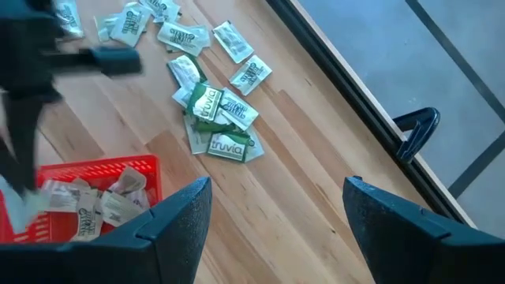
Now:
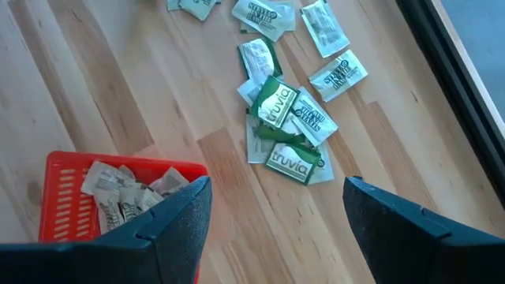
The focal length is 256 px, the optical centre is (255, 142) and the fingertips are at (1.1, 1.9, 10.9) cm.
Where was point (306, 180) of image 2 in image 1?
[243, 158]
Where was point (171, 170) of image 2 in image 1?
[127, 169]
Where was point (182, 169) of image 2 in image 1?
[139, 166]
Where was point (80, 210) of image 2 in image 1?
[37, 223]
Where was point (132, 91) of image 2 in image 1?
[76, 114]
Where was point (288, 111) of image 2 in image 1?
[217, 107]
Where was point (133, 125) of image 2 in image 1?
[81, 142]
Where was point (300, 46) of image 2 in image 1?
[217, 57]
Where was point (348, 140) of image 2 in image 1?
[268, 121]
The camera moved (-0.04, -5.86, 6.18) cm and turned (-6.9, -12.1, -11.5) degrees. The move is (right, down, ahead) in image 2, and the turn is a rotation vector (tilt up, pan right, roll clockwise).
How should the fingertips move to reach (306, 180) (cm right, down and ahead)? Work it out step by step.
Same point in image 1: (243, 158)
Lens distortion: small
With the camera's turn undone = (243, 158) rotated by (6.9, 12.1, 11.5) degrees = (297, 130)
Parallax in y = 130 − 180 = -50 px
Pixels from centre = 130 − 142 = -12 px
Depth = (focal length × move down − pixels from centre × move ahead) / parallax = (256 × (-5.86) − (-12) × 6.18) / (-50) = (-1500.16 − (-74.16)) / (-50) = -1426 / (-50) = 28.5 cm
Right of the camera = (x − centre x) × depth / focal length = (306 − 255) × 28.5 / 256 = 5.7 cm
Down from the camera = (y − centre y) × depth / focal length = (180 − 142) × 28.5 / 256 = 4.2 cm
From the fingertips = (right, down, depth) − fingertips = (5.7, 4.2, 28.5) − (1.1, 1.9, 10.9) = (4.6, 2.3, 17.6) cm
Between the fingers? no
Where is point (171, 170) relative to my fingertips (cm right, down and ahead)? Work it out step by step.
Same point in image 1: (127, 169)
Lens distortion: small
With the camera's turn undone = (127, 169) rotated by (6.9, 12.1, 11.5) degrees = (189, 118)
Parallax in y = 118 − 170 = -52 px
Pixels from centre = 118 − 142 = -24 px
Depth = (focal length × move down − pixels from centre × move ahead) / parallax = (256 × (-5.86) − (-24) × 6.18) / (-52) = (-1500.16 − (-148.32)) / (-52) = -1351.84 / (-52) = 26.0 cm
Right of the camera = (x − centre x) × depth / focal length = (171 − 255) × 26.0 / 256 = -8.5 cm
Down from the camera = (y − centre y) × depth / focal length = (170 − 142) × 26.0 / 256 = 2.8 cm
From the fingertips = (right, down, depth) − fingertips = (-8.5, 2.8, 26.0) − (1.1, 1.9, 10.9) = (-9.6, 0.9, 15.1) cm
Between the fingers? no
